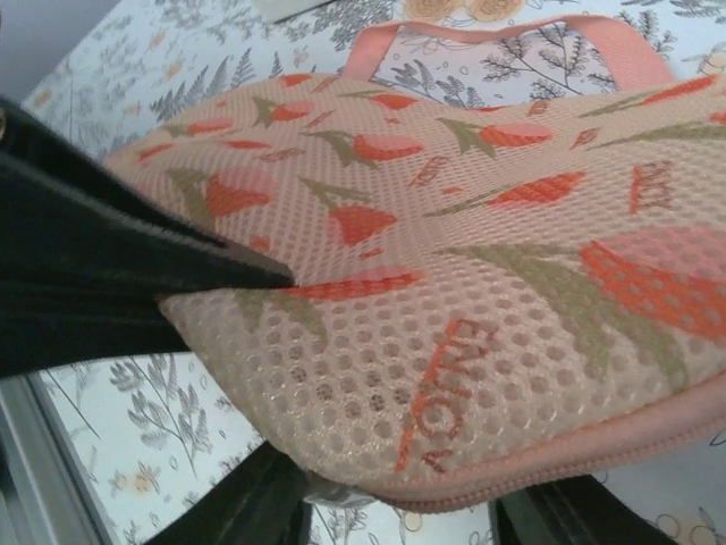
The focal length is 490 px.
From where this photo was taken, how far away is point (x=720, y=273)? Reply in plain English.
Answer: From where the picture was taken, point (x=720, y=273) is about 6.2 cm away.
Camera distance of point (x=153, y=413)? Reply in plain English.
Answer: The distance from the camera to point (x=153, y=413) is 24.1 cm.
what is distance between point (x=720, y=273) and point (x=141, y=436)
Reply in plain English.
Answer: The segment joining point (x=720, y=273) and point (x=141, y=436) has a length of 24.7 cm.
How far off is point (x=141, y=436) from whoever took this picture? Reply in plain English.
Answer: Relative to the camera, point (x=141, y=436) sits at a depth of 23.9 cm.
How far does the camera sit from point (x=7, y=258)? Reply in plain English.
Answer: From where the picture was taken, point (x=7, y=258) is about 7.3 cm away.
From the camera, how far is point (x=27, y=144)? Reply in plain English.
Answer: The camera sees point (x=27, y=144) at a depth of 10.7 cm.
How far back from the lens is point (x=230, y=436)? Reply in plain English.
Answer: From the viewpoint of this photo, point (x=230, y=436) is 21.6 cm away.
